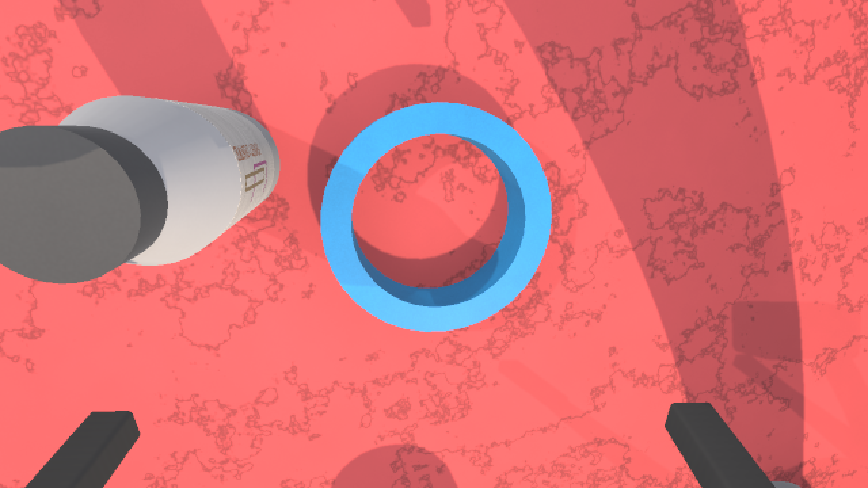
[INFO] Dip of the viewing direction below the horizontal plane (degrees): 73
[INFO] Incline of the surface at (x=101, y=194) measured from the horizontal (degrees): 0
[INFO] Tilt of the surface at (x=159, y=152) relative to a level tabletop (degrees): 68
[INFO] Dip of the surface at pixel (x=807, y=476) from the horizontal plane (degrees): 0
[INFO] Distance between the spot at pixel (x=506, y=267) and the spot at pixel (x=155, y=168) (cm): 15
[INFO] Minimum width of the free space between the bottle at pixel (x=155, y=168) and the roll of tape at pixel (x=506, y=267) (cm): 2
